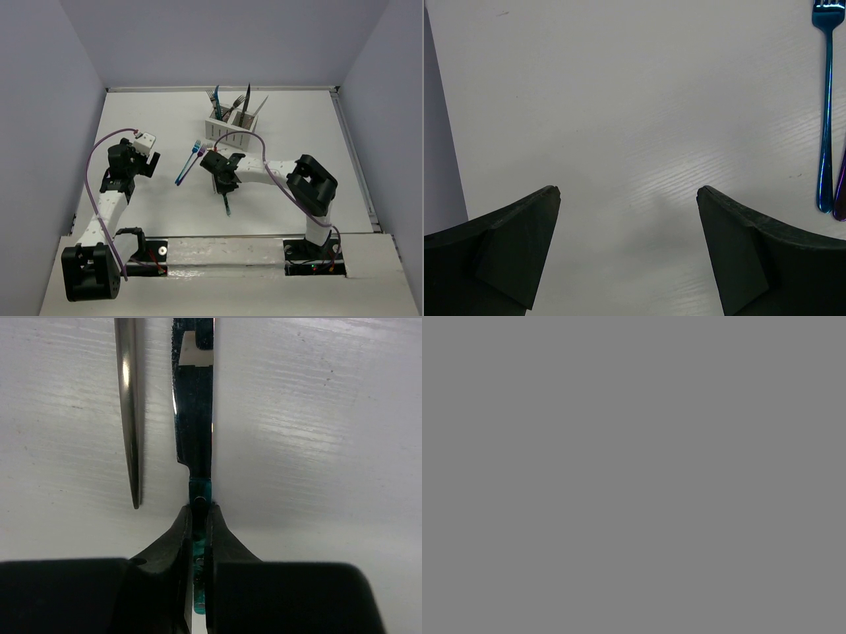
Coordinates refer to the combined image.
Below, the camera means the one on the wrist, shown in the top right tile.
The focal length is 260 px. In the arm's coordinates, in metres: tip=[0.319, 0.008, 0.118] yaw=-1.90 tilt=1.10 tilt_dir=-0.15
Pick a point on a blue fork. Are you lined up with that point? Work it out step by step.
Blue fork: pixel (826, 113)
Where the gripper would land if lowered vertically: (667, 196)
Gap right in the image ≈ 0.138 m
Gap up in the image ≈ 0.066 m
Image right, in the arm's axes = (cos(yaw), sin(yaw)) = (cos(-1.90), sin(-1.90)) = (-0.323, -0.946)
Image up, in the arm's axes = (-sin(yaw), cos(yaw)) = (0.946, -0.323)
Move = gap right * image right + gap up * image up = 0.138 * (-0.323, -0.946) + 0.066 * (0.946, -0.323) = (0.018, -0.152) m
Goal = tip + move = (0.319, 0.008) + (0.018, -0.152) = (0.337, -0.144) m
Length of the move = sqrt(0.018^2 + (-0.152)^2) = 0.153 m
Lined up (within 0.02 m)? 0.153 >= 0.02, so no
